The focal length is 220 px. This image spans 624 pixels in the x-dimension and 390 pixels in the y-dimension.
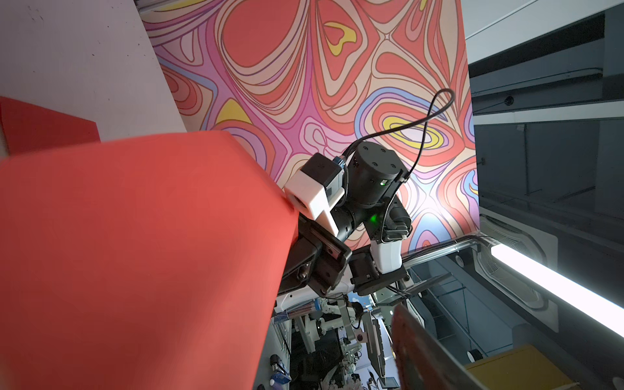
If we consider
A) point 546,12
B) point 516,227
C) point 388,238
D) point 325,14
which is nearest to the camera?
point 388,238

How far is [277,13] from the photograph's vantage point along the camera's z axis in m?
0.658

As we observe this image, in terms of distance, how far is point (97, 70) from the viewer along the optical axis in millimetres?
385

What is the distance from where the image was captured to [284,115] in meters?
0.725

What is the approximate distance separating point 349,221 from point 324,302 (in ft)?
3.792

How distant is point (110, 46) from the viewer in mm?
432

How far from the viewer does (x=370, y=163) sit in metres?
0.255

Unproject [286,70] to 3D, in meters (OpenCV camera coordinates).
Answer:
(-0.084, -0.363, 0.694)

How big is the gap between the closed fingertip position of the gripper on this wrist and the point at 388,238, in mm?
257

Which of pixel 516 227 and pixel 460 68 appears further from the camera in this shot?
pixel 516 227

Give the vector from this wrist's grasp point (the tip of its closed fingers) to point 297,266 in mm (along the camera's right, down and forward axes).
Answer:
(-16, 22, 130)

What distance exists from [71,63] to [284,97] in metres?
0.481

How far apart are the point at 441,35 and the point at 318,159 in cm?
78.8

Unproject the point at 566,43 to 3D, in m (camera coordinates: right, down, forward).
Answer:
(1.943, -1.064, 1.661)

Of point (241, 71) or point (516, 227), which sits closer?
point (241, 71)

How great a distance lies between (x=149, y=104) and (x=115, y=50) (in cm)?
10.4

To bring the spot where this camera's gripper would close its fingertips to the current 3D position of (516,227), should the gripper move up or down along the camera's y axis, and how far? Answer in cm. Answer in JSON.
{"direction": "down", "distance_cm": 26.4}

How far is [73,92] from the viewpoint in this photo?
0.329 m

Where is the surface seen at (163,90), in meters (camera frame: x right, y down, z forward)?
(-0.398, -0.252, 0.580)

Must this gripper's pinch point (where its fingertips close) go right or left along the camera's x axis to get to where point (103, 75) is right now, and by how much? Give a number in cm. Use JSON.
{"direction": "left", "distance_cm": 38.0}

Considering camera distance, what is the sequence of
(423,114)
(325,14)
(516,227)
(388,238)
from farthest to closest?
(516,227)
(423,114)
(325,14)
(388,238)

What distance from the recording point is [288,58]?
27.03 inches

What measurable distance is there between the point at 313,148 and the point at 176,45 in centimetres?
51.0

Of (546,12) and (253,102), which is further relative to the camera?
(546,12)

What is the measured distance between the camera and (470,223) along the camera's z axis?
2.897 feet

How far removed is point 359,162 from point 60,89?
0.434 metres

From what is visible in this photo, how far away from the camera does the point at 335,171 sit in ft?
0.627
